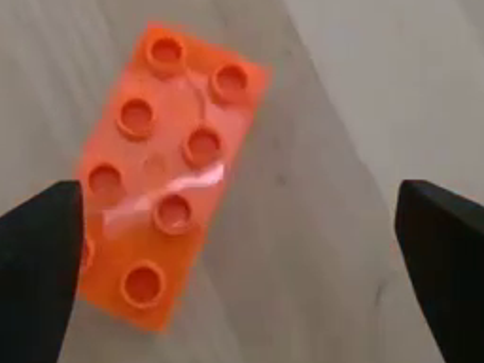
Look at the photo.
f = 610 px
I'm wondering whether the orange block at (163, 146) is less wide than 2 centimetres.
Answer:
nope
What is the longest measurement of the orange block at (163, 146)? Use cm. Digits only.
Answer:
6.2
